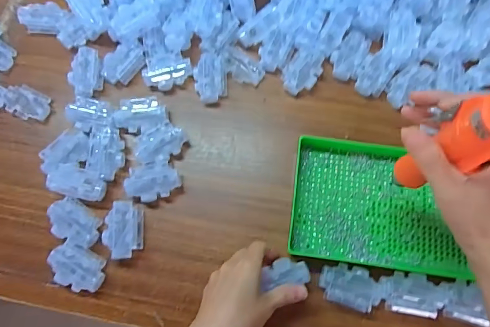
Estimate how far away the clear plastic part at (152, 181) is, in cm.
51.2
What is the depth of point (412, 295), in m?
0.445
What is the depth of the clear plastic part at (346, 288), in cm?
46.4
